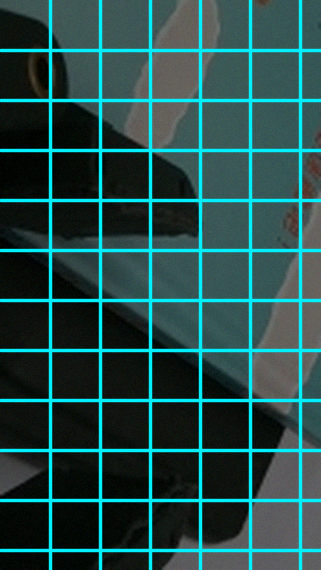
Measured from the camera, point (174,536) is 9.0 cm away.
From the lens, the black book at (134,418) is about 14.6 cm away.
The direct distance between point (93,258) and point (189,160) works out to 3.2 cm.
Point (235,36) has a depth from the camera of 13.4 cm.
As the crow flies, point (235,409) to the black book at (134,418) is 3.4 cm.
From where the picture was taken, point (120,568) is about 7.5 cm away.
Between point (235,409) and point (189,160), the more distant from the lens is point (235,409).
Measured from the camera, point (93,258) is 10.4 cm away.
